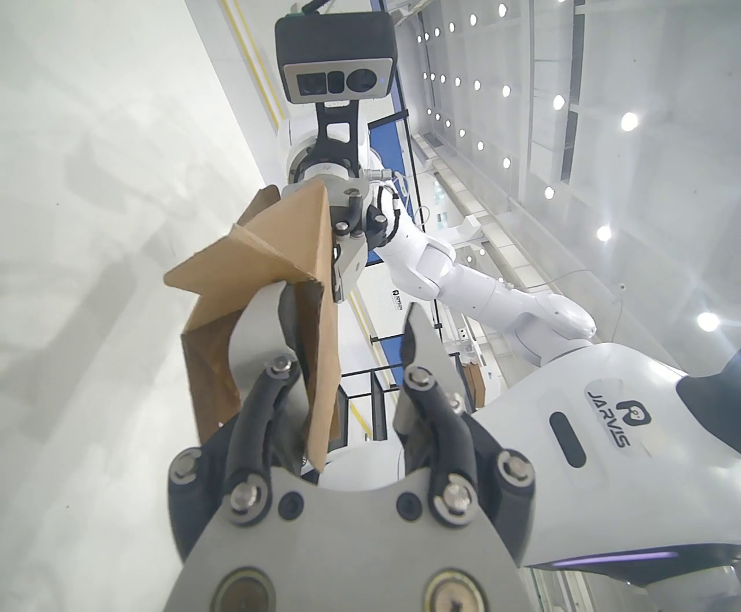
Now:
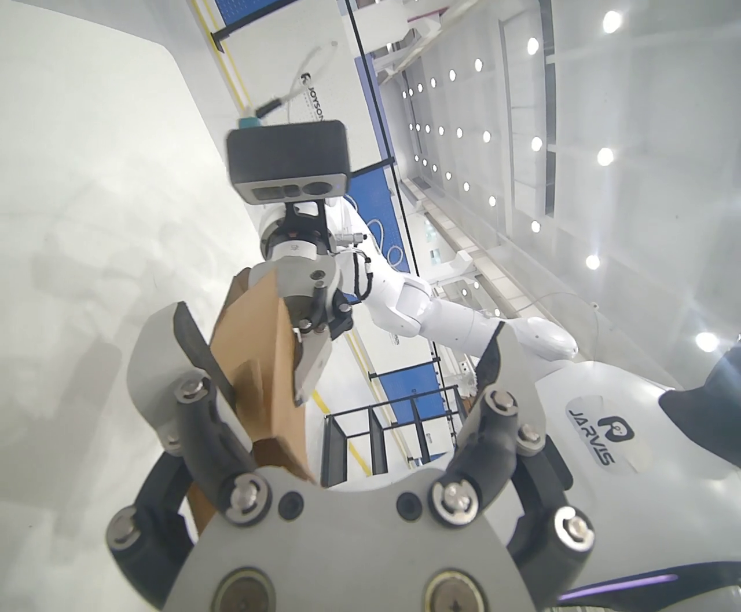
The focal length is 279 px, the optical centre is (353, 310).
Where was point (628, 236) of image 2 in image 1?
[643, 208]
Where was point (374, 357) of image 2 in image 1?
[376, 322]
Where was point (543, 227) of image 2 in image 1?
[557, 194]
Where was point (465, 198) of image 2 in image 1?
[478, 158]
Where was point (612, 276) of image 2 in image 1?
[622, 249]
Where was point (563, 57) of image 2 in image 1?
[594, 8]
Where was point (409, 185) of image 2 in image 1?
[419, 142]
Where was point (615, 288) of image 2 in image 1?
[623, 261]
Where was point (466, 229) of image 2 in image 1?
[477, 192]
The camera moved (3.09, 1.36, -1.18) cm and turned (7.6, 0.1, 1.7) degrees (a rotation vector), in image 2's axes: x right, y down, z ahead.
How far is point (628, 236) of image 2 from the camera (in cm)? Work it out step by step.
In image 1: (643, 208)
Lens distortion: too large to triangulate
Depth ~ 299.5 cm
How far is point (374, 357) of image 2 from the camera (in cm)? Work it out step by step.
In image 1: (376, 322)
Lens distortion: small
Corrected for the turn = (376, 322) rotated by (-7.6, -0.1, -1.7) degrees = (377, 359)
Disparity in x = 377 - 374 = 3 px, too small to triangulate
Depth ~ 405.2 cm
